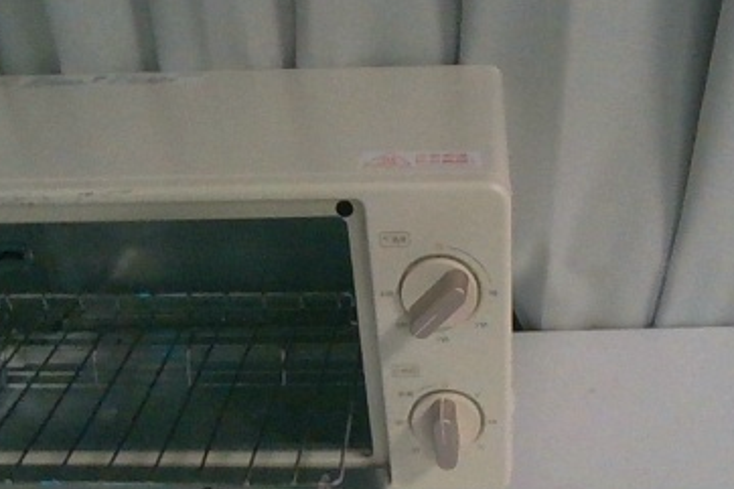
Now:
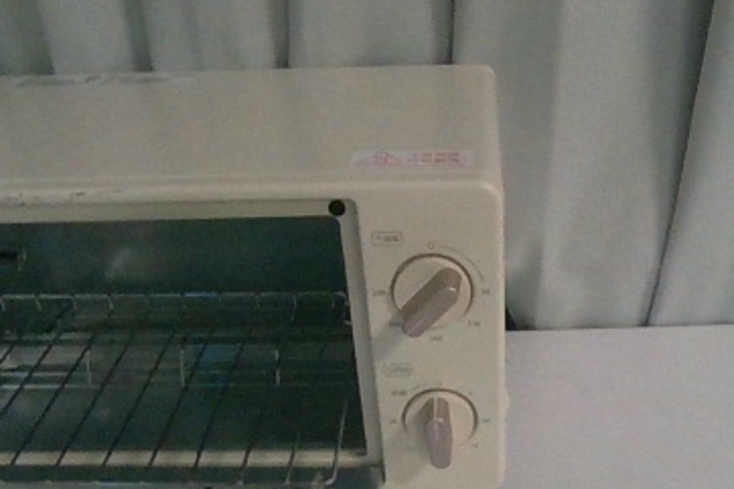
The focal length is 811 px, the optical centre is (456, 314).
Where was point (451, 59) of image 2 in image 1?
[457, 61]
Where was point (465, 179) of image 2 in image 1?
[473, 180]
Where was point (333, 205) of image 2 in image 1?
[341, 206]
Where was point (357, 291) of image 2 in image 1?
[364, 291]
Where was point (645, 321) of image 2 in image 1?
[651, 322]
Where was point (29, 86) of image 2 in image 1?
[36, 85]
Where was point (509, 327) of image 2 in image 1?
[516, 328]
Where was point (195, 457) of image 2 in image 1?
[202, 457]
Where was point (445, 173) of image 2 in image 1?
[452, 174]
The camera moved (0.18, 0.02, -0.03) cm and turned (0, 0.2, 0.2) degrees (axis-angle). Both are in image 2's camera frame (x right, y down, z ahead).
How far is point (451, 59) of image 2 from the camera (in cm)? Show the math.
Match in image 1: (457, 61)
Lens distortion: small
With the camera's turn undone = (457, 61) rotated by (0, -0.2, -0.2) degrees = (453, 61)
Disparity in x = 453 - 451 = 2 px, too small to triangulate
Depth: about 49.4 cm
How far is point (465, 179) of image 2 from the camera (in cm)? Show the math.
Match in image 1: (473, 180)
Lens distortion: small
With the camera's turn undone = (473, 180) rotated by (0, -0.2, -0.2) degrees = (470, 180)
Disparity in x = 470 - 465 = 5 px, too small to triangulate
Depth: about 33.8 cm
